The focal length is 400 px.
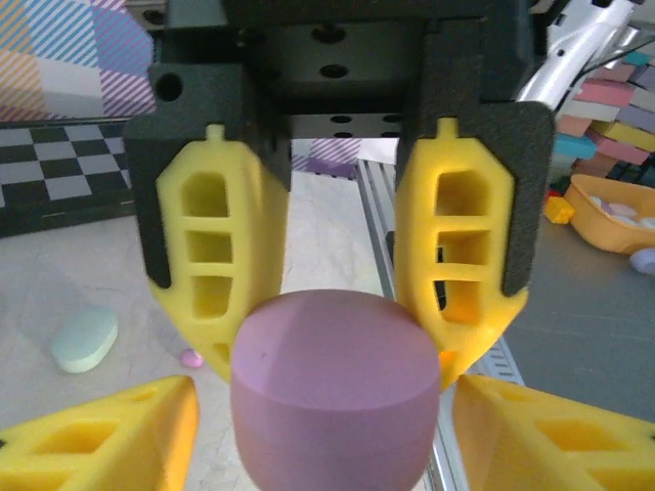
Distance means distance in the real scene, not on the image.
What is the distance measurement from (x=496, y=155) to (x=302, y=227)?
19.07 inches

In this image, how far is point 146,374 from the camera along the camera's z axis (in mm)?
351

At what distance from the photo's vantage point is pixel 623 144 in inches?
31.65

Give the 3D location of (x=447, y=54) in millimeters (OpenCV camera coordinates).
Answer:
(23, -35, 74)

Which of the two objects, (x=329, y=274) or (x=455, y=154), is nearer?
(x=455, y=154)

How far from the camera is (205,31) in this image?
0.079 meters

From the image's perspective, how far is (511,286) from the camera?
0.084 m

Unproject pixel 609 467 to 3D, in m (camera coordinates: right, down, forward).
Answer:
(0.039, 0.030, 0.054)

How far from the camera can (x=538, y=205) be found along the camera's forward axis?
0.258 ft

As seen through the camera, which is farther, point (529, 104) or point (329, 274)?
point (329, 274)

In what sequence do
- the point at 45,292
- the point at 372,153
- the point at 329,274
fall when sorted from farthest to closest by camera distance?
1. the point at 372,153
2. the point at 329,274
3. the point at 45,292

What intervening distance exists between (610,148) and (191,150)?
96.5cm

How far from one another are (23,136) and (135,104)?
0.198 m

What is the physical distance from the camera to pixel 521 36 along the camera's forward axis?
73 millimetres

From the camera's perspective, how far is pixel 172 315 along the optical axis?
0.306 feet

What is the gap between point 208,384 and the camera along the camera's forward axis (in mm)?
358

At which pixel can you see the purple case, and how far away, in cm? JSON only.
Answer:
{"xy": [333, 389], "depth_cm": 6.6}
